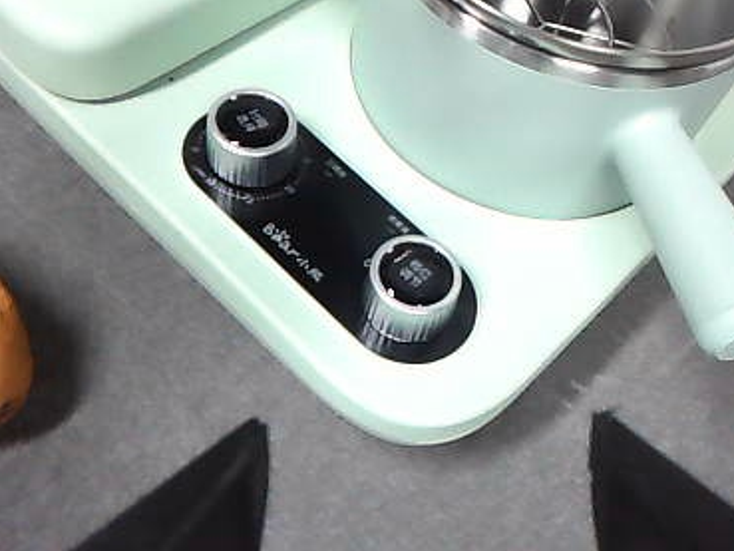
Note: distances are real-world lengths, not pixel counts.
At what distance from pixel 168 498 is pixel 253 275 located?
0.225 meters

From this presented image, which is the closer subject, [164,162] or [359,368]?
[359,368]

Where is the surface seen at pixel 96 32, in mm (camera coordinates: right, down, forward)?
(-98, -89, 331)

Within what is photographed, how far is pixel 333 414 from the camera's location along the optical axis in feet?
1.178

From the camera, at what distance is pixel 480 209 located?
0.352 meters

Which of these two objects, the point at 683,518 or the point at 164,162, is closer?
the point at 683,518

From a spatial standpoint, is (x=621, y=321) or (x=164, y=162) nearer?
(x=164, y=162)

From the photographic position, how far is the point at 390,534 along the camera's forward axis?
338 mm

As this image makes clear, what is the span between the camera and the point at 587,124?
300 millimetres

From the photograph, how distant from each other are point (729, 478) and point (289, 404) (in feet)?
0.598

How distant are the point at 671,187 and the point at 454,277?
0.259 ft

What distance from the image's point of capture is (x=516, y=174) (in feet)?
1.084

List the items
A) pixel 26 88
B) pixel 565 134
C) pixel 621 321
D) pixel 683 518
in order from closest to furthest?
1. pixel 683 518
2. pixel 565 134
3. pixel 26 88
4. pixel 621 321

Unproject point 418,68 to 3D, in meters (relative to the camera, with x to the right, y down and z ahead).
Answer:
(0.018, -0.074, 0.316)

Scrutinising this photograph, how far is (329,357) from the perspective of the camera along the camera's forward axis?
31.1cm

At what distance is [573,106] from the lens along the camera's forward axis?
0.293 m

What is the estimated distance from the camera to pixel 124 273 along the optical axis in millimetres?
380

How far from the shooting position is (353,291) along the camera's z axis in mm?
323

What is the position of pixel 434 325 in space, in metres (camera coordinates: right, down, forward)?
(0.024, 0.017, 0.313)

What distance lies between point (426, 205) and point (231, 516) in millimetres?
254

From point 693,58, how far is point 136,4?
202 mm

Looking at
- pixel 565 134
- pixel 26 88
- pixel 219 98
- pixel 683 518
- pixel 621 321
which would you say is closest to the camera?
pixel 683 518
